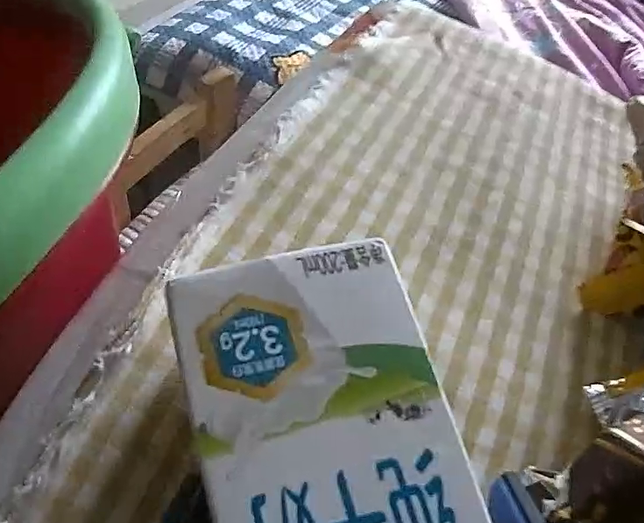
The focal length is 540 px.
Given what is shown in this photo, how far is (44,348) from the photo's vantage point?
14.0 cm

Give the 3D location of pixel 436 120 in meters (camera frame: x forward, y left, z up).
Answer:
(0.225, -0.048, 0.062)

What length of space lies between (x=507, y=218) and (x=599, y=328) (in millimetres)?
54

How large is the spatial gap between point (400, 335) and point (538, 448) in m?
0.069

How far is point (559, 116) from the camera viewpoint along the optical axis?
0.245 m

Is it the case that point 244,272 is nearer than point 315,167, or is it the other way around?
point 244,272

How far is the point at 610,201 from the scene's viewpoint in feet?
0.702

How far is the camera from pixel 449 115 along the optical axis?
0.750ft

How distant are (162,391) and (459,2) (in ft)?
3.641

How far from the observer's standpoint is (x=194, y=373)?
102 mm

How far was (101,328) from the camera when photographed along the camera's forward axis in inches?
5.73

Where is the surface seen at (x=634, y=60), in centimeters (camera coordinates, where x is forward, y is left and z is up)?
(89.8, -60.7, 42.7)

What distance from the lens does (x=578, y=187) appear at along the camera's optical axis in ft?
0.705

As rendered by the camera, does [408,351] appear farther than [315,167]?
No

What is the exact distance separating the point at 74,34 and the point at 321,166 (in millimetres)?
108

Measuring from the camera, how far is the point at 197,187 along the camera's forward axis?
18.6 cm

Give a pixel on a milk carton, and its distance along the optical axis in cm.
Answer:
[332, 490], 9.1 cm
